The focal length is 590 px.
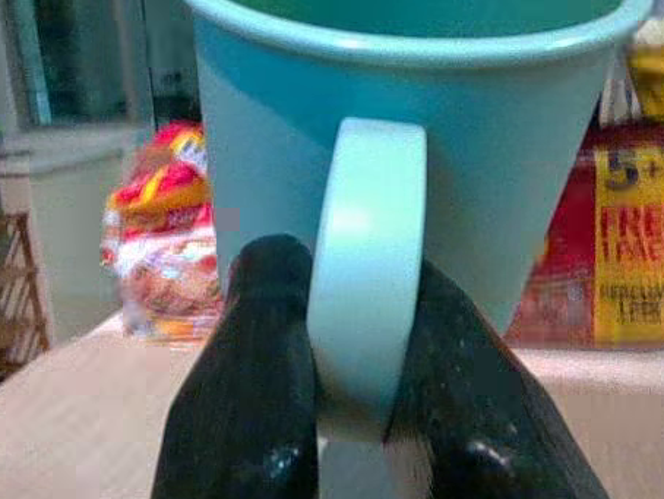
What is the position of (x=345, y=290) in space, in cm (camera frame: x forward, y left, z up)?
(6.8, -0.1, -0.5)

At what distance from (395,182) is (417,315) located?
0.055 ft

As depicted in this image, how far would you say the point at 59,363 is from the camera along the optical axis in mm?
370

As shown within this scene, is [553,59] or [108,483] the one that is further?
[108,483]

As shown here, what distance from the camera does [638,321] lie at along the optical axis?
347mm

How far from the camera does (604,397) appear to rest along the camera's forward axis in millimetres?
316

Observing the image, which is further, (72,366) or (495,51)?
(72,366)

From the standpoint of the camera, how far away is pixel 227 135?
0.358 ft

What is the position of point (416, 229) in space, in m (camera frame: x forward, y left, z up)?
(0.072, -0.010, 0.002)

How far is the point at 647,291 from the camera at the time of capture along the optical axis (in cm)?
34.2

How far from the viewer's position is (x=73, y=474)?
263 millimetres

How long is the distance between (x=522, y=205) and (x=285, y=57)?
0.172ft

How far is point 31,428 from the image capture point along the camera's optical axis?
0.30 meters

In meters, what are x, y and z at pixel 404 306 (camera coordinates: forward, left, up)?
(0.069, -0.008, -0.006)

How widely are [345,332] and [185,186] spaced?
1.125 ft

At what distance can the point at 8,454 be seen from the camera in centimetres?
27.9

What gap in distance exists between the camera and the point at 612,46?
0.09 meters

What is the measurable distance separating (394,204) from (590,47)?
0.04 meters

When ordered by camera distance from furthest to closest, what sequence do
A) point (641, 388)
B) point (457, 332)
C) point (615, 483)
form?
point (641, 388) > point (615, 483) > point (457, 332)

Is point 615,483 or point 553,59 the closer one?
point 553,59

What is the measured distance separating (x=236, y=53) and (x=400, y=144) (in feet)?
0.11

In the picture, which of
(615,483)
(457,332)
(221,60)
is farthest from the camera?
(615,483)

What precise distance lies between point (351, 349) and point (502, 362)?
0.02 m
